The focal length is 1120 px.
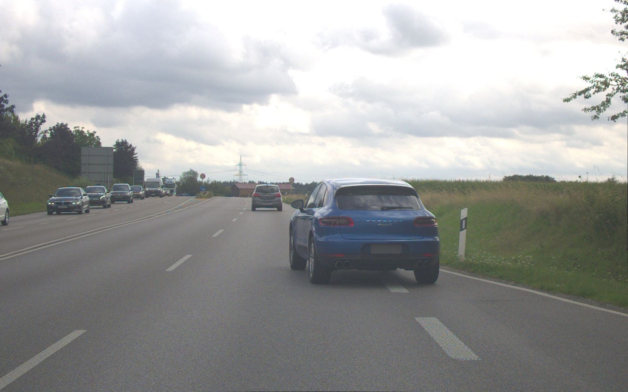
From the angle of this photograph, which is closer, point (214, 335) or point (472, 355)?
point (472, 355)

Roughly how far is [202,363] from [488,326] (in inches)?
148

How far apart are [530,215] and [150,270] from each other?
12.5m

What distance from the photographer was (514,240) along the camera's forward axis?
1067 inches

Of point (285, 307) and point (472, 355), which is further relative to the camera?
point (285, 307)

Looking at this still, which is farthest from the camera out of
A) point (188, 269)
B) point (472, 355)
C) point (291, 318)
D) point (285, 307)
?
point (188, 269)

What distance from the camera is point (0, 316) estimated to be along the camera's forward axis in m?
12.8

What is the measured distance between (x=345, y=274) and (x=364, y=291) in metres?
0.36

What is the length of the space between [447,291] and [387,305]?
206cm

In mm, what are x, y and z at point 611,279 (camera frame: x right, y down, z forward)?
(4904, 1428, 18330)

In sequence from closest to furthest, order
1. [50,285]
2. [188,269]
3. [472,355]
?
[472,355]
[50,285]
[188,269]

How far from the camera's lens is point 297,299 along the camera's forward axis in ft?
48.5

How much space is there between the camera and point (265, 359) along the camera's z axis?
31.7 ft

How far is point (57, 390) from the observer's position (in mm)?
8243

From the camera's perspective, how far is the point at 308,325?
11896 mm

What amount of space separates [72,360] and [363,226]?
22.1ft

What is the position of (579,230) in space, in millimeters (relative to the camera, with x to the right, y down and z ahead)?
(5882, 841, 24630)

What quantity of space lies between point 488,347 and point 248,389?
9.78 feet

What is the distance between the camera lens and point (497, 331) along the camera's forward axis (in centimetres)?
1158

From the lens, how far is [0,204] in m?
40.9

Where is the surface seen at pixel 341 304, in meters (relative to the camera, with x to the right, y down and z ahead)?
(0.38, 1.41, 14.08)

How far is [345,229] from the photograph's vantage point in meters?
15.6
